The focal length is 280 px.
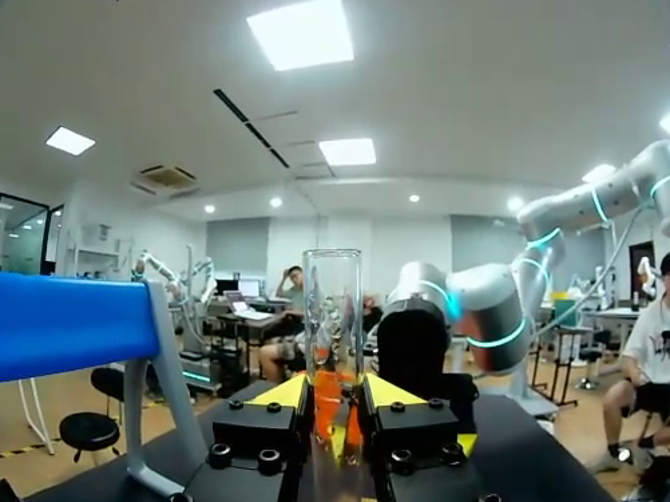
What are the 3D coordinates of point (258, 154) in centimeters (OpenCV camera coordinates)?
(-93.4, -120.0, 328.9)

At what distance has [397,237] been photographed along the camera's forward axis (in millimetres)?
5389

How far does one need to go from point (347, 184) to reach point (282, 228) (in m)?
2.27

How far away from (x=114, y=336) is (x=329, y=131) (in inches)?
116.26

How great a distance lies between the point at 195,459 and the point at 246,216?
592.1cm

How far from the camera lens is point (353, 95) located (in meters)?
2.19

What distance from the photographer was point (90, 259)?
10.498 ft

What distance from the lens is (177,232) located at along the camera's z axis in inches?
209.00

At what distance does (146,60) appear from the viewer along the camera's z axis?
1.41 m

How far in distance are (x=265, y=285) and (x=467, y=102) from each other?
4931 mm

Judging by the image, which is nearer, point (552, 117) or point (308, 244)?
point (552, 117)

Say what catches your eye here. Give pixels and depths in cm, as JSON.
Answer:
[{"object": "tube", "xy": [333, 376], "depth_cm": 8.8}]

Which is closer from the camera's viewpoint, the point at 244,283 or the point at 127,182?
the point at 127,182

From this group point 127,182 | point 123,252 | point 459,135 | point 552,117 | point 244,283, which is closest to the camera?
point 552,117

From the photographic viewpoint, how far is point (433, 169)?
361.0 centimetres

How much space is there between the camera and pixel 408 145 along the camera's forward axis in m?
3.02

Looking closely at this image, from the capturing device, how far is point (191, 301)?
8.579 feet

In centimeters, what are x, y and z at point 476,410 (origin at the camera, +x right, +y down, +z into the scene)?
(32.7, 35.8, 51.7)
